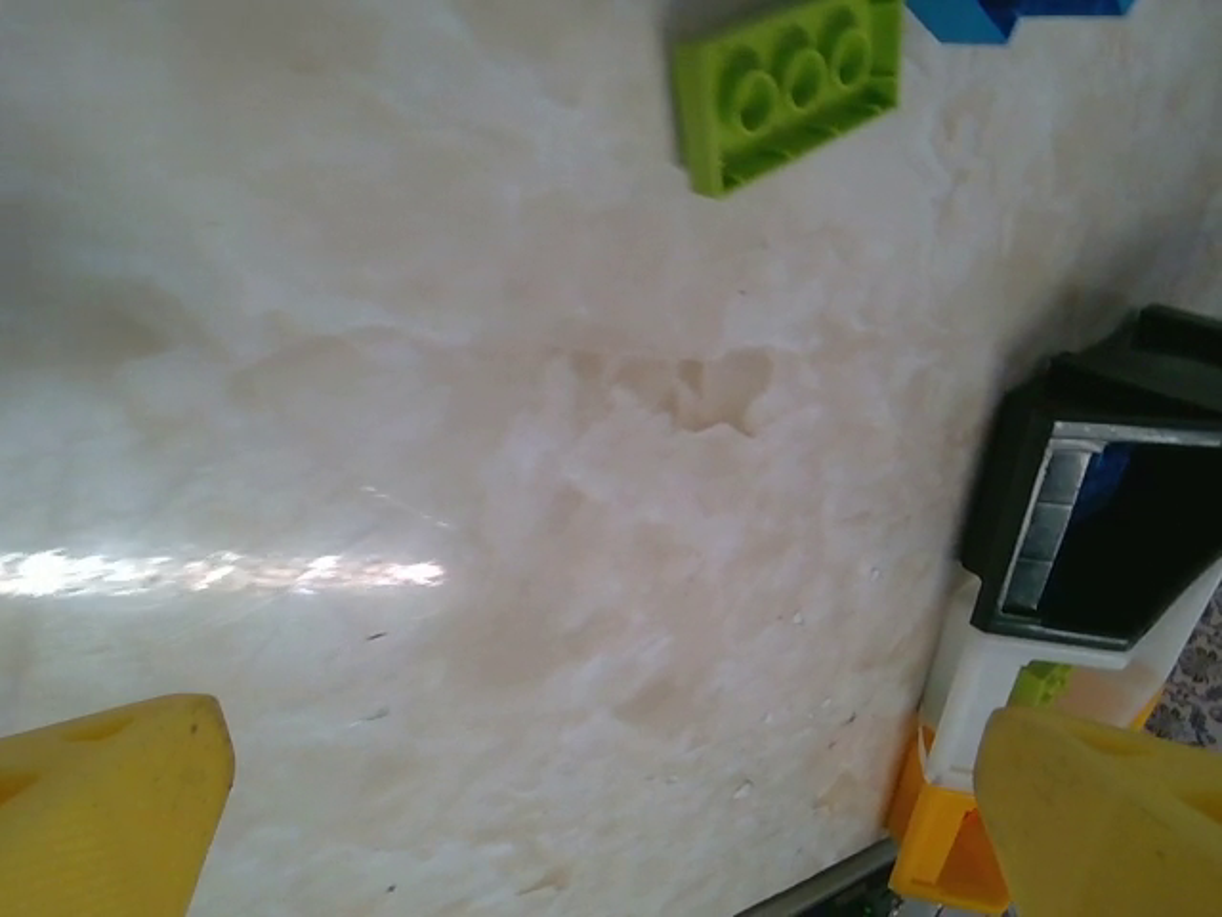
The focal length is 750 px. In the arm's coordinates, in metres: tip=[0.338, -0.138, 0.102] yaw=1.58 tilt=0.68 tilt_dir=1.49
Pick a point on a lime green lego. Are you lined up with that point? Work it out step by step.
Lime green lego: at (770, 86)
Spot straight below the gripper: (337, 467)
Offset right in the picture ≈ 0.101 m
Offset up in the picture ≈ 0.068 m
Picture right, in the arm's axes = (cos(yaw), sin(yaw)) = (cos(1.58), sin(1.58)) = (-0.009, 1.000)
Picture up, in the arm's axes = (-sin(yaw), cos(yaw)) = (-1.000, -0.009)
Move = offset right × picture right + offset up × picture up = 0.101 × (-0.009, 1.000) + 0.068 × (-1.000, -0.009) = (-0.069, 0.100) m
New position = tip + move = (0.338, -0.138) + (-0.069, 0.100) = (0.269, -0.038) m
Length of the move = √((-0.069)² + 0.100²) = 0.121 m
Lined up (within 0.02 m)? 0.121 ≥ 0.02, so no
